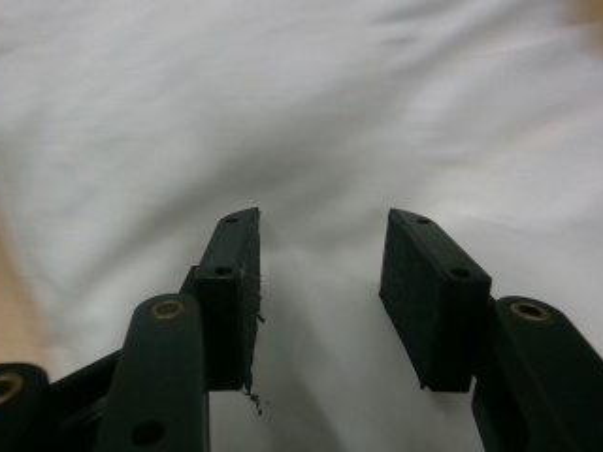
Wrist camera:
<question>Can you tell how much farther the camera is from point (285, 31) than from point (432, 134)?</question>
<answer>~3.5 cm</answer>
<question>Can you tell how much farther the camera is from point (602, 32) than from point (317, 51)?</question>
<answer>~4.5 cm</answer>
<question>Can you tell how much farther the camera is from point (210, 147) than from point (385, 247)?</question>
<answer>~5.8 cm</answer>
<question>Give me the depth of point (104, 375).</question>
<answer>~6.5 cm</answer>
